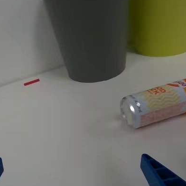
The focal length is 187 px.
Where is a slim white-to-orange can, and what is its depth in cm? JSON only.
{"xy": [156, 105], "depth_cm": 27.3}
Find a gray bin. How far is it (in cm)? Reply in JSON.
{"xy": [90, 26], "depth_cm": 37.6}
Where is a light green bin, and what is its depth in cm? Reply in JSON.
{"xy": [159, 7], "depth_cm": 42.7}
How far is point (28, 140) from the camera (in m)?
0.330
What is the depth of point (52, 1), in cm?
36.6
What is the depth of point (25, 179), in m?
0.263
